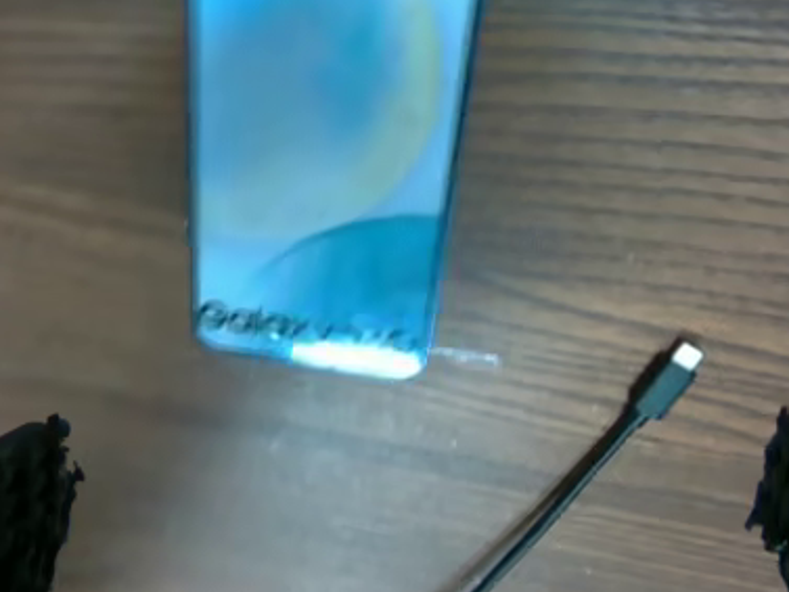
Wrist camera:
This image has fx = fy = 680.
<question>how far till the fingertips are even with the phone located at <321, 128></question>
<answer>0.109 metres.</answer>
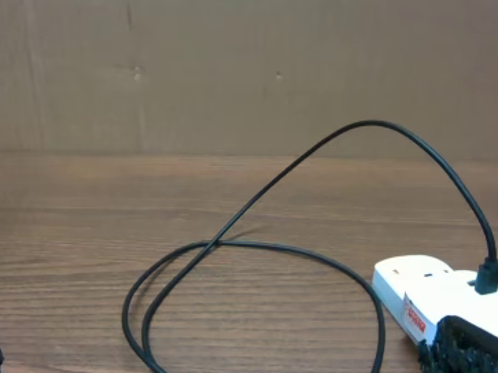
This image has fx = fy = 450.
<question>how far till the fingertips are even with the socket located at <442, 299></question>
<answer>0.157 metres.</answer>
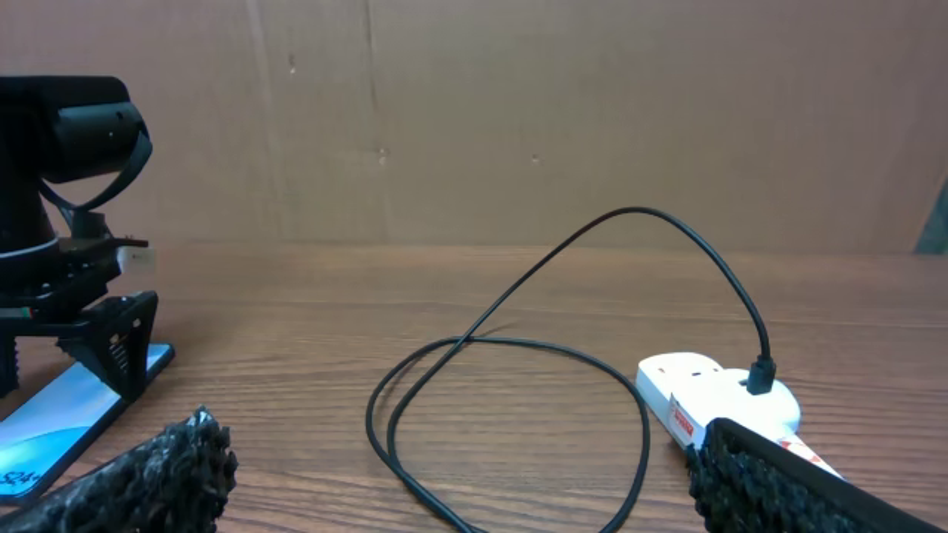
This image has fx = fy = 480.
<question>how far till the fingertips are even with the socket located at <711, 400></question>
<answer>0.157 metres.</answer>
